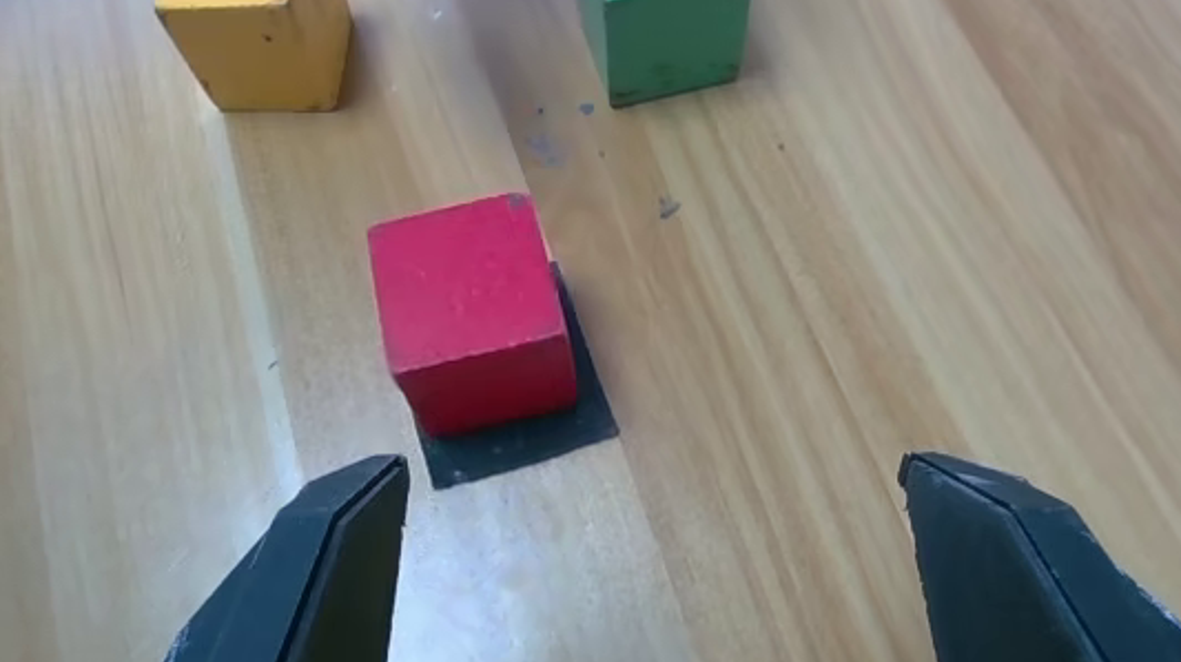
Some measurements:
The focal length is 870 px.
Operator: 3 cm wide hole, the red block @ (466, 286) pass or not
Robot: no
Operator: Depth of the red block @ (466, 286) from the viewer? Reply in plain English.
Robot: The red block @ (466, 286) lies at roughly 205 mm from the camera.
